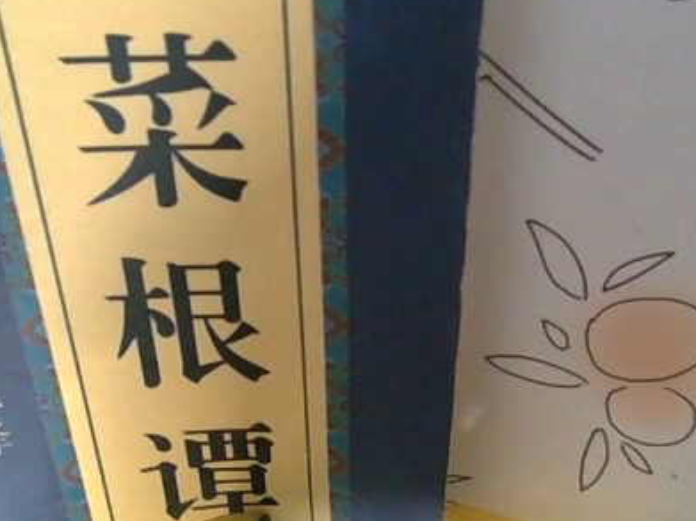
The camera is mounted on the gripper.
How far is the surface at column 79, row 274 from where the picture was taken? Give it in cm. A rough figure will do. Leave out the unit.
7
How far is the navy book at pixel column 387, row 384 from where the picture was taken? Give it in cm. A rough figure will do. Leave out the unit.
8
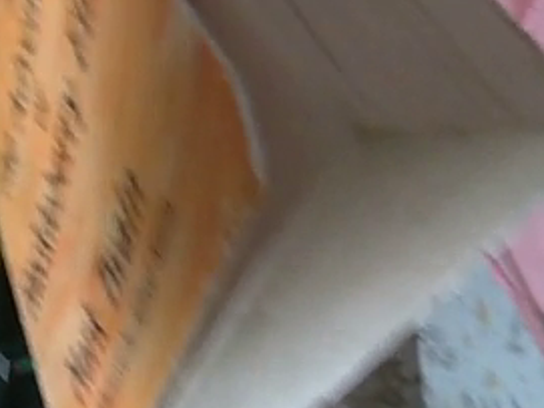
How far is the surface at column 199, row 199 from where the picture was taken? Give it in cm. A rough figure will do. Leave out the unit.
8
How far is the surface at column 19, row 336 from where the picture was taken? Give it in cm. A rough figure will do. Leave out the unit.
19
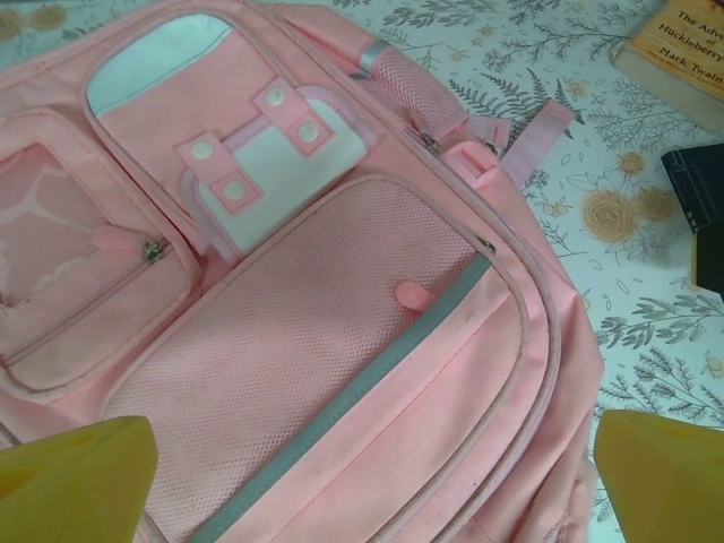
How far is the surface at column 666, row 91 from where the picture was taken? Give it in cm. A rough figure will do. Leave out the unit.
37
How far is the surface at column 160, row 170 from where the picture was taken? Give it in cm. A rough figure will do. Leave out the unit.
27
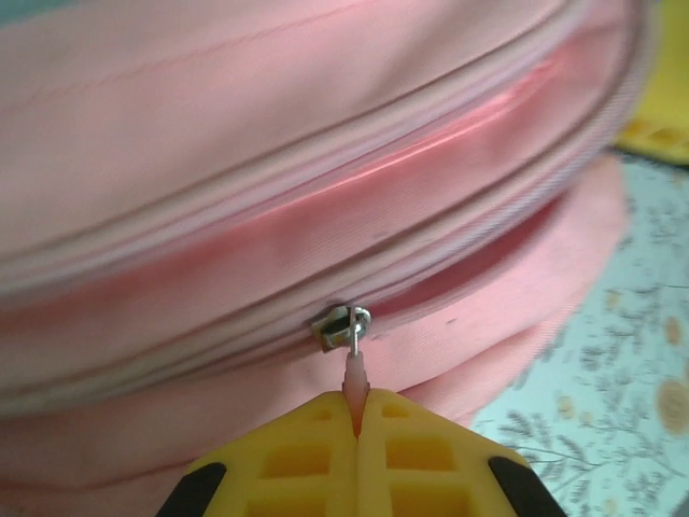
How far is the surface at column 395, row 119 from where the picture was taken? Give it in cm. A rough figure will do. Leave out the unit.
11
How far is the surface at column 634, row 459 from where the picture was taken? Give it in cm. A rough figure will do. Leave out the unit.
27
